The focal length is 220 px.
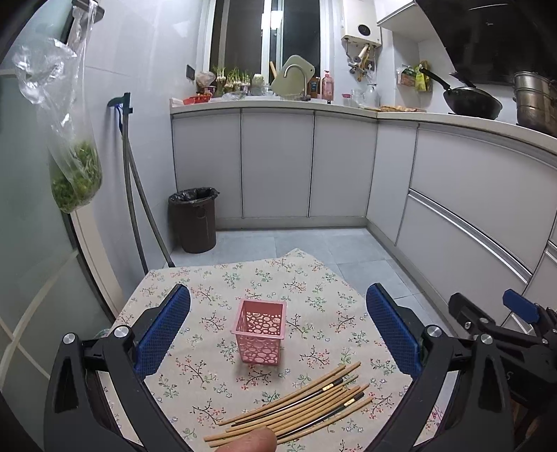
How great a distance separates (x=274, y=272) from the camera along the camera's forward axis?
1.816ft

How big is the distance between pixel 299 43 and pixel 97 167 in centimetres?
196.9

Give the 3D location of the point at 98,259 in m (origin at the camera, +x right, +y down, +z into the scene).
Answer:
(-0.413, 0.077, 0.367)

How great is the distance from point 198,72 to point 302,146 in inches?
42.09

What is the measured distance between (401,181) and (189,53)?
1598 mm

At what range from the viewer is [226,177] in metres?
1.197

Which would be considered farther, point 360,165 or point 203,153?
point 360,165

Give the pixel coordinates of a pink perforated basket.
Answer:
[260,330]

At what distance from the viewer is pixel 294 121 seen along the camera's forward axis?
3.576ft

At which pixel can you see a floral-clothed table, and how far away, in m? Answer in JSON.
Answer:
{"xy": [215, 288], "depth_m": 0.493}

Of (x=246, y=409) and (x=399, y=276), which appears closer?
(x=246, y=409)

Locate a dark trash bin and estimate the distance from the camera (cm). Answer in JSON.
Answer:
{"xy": [193, 221], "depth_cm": 102.4}

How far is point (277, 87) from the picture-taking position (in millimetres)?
1305

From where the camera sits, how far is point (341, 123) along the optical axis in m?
1.110

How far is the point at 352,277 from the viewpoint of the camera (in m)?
0.960

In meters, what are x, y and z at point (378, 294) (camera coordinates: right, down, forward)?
(0.050, 0.034, 0.096)

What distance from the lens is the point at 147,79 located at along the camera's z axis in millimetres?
662

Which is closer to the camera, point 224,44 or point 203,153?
point 203,153

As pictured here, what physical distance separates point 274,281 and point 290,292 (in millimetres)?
52

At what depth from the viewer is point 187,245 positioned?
1093 millimetres
